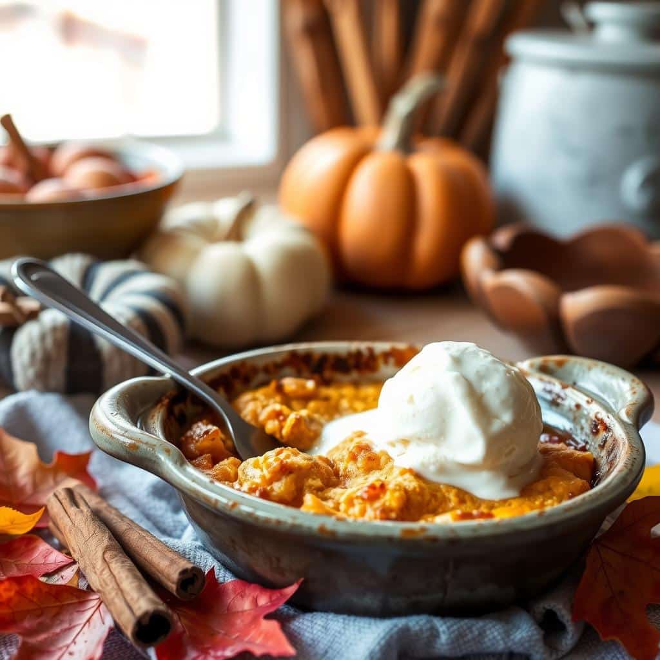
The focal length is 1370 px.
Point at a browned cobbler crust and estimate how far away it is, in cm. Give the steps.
Position in the image: (358, 463)
Endpoints: (184, 436), (582, 492)
Size in the image = √((582 - 184)² + (492 - 436)²) = 402 px
Real size ≈ 13.2 cm
Depth = focal length · real size / size in the image = 1370 · 13.2 / 402 = 45.0 cm
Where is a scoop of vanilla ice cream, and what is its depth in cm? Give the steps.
Position in the image: (455, 420)
Endpoints: (328, 424), (540, 434)
Size in the image = √((540 - 328)² + (434 - 424)²) = 212 px
Real size ≈ 6.9 cm
Depth = focal length · real size / size in the image = 1370 · 6.9 / 212 = 44.6 cm
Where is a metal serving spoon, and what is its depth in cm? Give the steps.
Position in the image: (133, 345)
Endpoints: (14, 262), (273, 448)
Size in the image = √((273 - 14)² + (448 - 262)²) = 319 px
Real size ≈ 11.6 cm
Depth = focal length · real size / size in the image = 1370 · 11.6 / 319 = 49.8 cm
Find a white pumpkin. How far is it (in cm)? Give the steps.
Position in the image: (241, 270)
Endpoints: (156, 231), (321, 307)
Size in the image = √((321 - 156)² + (307 - 231)²) = 182 px
Real size ≈ 9.3 cm
Depth = focal length · real size / size in the image = 1370 · 9.3 / 182 = 70.0 cm
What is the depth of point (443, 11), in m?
0.875
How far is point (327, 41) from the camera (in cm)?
90.9
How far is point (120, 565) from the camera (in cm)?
43.7
